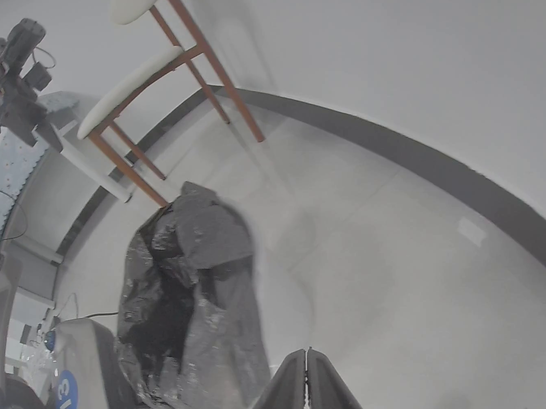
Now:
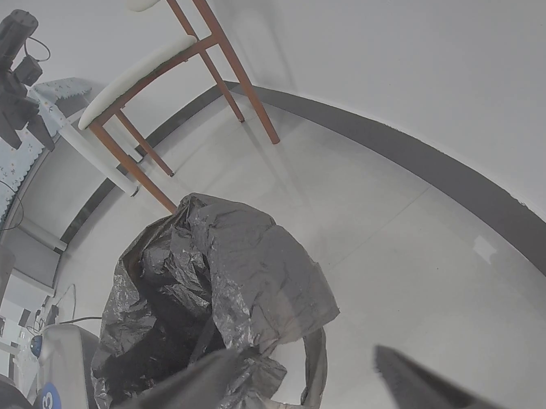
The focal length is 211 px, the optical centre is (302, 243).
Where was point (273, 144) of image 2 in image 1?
[258, 142]
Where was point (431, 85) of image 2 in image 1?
[394, 80]
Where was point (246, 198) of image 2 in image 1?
[237, 194]
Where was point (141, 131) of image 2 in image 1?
[132, 138]
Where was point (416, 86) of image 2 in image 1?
[381, 81]
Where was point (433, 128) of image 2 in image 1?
[400, 117]
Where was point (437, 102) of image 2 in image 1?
[400, 94]
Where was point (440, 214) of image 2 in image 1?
[413, 193]
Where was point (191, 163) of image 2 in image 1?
[182, 165]
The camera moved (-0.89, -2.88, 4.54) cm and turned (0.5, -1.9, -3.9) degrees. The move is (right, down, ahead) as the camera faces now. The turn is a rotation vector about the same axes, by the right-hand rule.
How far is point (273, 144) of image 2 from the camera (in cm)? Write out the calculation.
In image 1: (258, 142)
Lens distortion: too large to triangulate
Depth by eye ≈ 65.7 cm
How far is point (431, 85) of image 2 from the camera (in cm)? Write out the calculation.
In image 1: (394, 80)
Lens distortion: too large to triangulate
Depth by eye ≈ 24.2 cm
